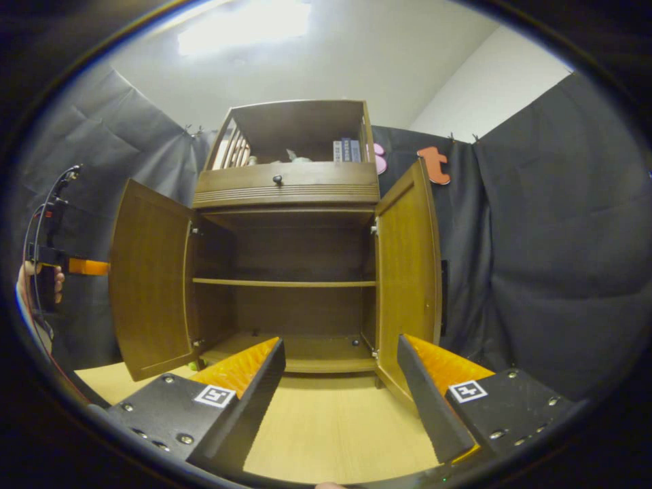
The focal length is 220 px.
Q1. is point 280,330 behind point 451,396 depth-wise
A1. yes

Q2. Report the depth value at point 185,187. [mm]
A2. 787

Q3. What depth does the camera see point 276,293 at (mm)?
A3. 688

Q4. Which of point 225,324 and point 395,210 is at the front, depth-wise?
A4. point 395,210

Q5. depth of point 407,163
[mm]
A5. 861

